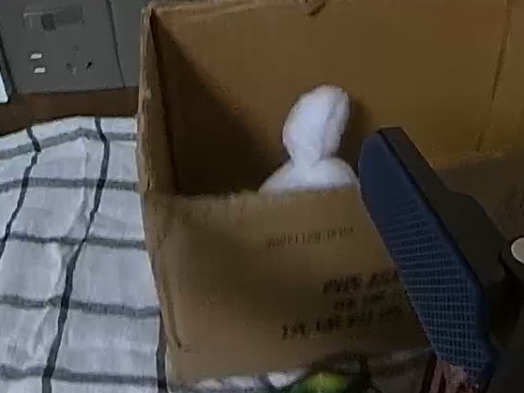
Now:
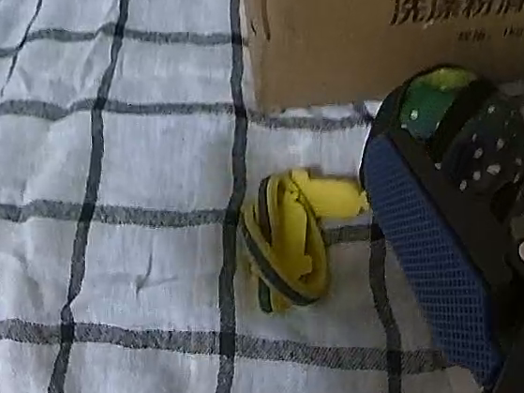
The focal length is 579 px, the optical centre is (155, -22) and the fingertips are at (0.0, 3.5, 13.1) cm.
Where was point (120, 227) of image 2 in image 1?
out of view
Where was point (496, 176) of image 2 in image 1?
out of view
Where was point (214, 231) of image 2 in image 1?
out of view
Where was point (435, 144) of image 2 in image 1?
out of view
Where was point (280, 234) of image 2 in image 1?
out of view
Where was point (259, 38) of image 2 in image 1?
[173, 346]
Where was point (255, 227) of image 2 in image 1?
out of view
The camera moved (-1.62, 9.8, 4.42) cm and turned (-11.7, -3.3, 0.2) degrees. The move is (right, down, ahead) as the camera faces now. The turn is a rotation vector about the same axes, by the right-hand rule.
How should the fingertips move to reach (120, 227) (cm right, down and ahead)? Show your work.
Same point in image 1: out of view, so can't triangulate
Depth by eye ≈ 20.7 cm
Right of the camera ≈ -1.3 cm
Down from the camera ≈ 9.5 cm
From the fingertips = (right, down, depth) − fingertips = (-1.3, 9.5, 20.7) − (0.0, 3.5, 13.1) = (-1.3, 6.0, 7.6) cm
If I closed now, would that point be between the fingertips? no
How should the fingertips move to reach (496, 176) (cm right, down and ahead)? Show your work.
Same point in image 1: out of view, so can't triangulate
Depth by eye ≈ 15.3 cm
Right of the camera ≈ 10.8 cm
Down from the camera ≈ 6.3 cm
From the fingertips = (right, down, depth) − fingertips = (10.8, 6.3, 15.3) − (0.0, 3.5, 13.1) = (10.8, 2.8, 2.2) cm
If I closed now, would that point be between the fingertips? no
